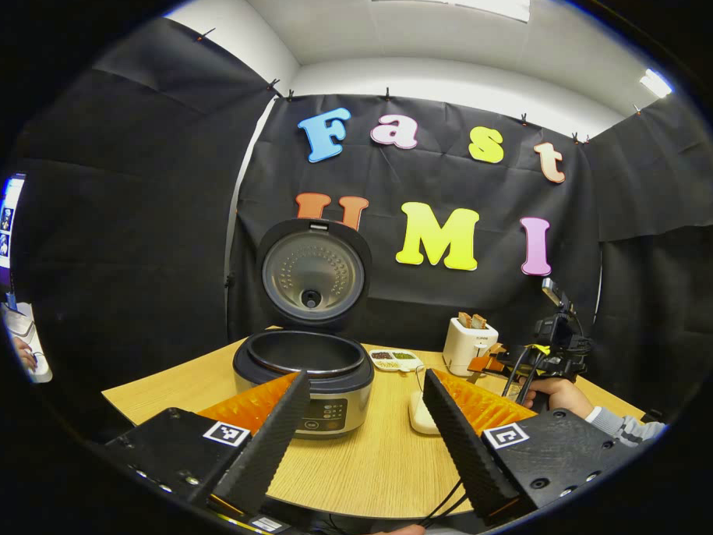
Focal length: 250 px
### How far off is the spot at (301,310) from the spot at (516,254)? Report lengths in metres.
0.87 metres

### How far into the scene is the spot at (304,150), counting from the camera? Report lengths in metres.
1.03 metres

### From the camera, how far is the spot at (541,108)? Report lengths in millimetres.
849 millimetres

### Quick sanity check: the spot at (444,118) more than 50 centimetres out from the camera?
yes

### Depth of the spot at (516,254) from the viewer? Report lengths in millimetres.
871 millimetres

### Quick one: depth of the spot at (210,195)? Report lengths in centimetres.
86 centimetres

